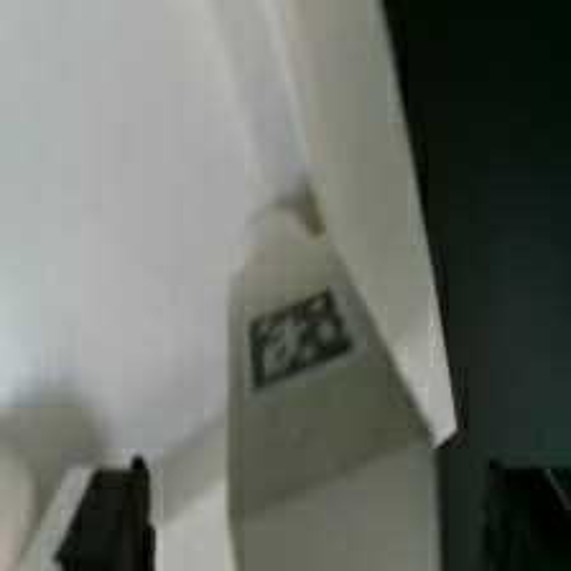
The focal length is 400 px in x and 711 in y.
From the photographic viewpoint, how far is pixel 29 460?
0.14 metres

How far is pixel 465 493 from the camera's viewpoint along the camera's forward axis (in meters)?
0.18

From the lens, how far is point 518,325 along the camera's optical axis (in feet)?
0.54

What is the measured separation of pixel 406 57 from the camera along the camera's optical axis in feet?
0.46

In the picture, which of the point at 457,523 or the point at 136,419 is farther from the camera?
the point at 457,523

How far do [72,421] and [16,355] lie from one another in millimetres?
22

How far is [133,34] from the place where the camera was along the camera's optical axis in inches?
4.92

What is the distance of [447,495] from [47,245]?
0.16 metres

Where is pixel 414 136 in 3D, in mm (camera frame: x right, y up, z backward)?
(45, 29, -144)

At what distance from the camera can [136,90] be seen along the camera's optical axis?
0.13 meters

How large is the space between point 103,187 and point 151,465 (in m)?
0.06

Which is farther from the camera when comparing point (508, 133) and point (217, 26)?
point (508, 133)

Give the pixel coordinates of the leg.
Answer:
[307, 345]

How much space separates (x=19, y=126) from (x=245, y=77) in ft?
0.23

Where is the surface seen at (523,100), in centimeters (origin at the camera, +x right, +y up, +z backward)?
(8.6, 3.7, -14.9)

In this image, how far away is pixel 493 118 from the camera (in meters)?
0.15

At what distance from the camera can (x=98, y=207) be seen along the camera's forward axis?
5.21 inches
